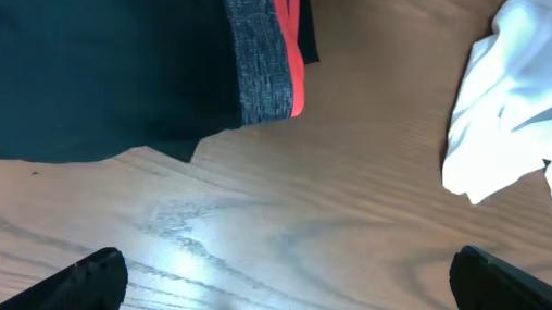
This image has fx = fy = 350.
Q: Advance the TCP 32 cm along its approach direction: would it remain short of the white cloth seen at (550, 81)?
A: No
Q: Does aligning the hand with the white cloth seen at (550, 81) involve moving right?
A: Yes
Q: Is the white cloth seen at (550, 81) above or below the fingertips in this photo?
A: Above
